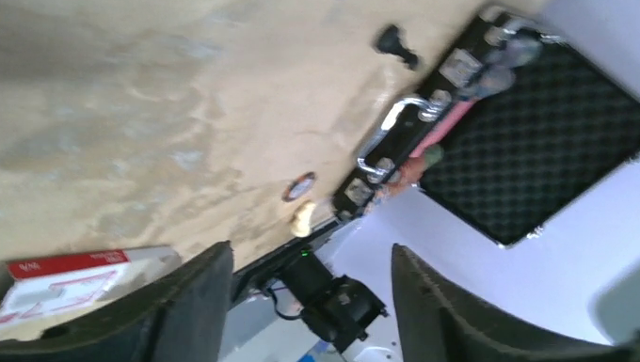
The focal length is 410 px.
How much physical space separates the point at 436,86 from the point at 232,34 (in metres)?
0.27

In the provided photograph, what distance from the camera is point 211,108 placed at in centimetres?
20.0

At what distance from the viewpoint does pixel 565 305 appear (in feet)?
2.19

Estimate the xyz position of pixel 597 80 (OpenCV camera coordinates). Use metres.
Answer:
(0.367, -0.133, 0.519)

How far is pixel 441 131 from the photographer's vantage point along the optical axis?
57.0 cm

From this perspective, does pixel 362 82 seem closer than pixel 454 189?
Yes

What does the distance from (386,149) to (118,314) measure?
0.39 m

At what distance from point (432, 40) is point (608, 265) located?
1.681ft

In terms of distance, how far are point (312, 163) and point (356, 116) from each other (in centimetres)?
5.8

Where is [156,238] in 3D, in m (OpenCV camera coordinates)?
(-0.106, 0.037, 0.265)

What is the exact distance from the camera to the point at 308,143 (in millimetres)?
324

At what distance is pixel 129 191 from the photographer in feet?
0.68

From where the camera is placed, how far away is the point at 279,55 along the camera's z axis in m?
0.21

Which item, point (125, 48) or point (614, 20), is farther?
point (614, 20)

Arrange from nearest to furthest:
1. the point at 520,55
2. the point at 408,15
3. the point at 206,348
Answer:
1. the point at 206,348
2. the point at 408,15
3. the point at 520,55

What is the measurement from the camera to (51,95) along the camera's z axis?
0.14 meters

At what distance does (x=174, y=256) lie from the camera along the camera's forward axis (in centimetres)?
28.8

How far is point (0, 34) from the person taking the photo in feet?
0.36

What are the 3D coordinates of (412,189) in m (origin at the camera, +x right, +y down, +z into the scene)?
(0.180, 0.016, 0.778)

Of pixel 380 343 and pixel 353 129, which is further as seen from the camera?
pixel 380 343

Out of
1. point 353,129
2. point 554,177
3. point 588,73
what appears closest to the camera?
point 353,129

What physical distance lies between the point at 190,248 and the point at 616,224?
2.007ft

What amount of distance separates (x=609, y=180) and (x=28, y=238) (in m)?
0.69
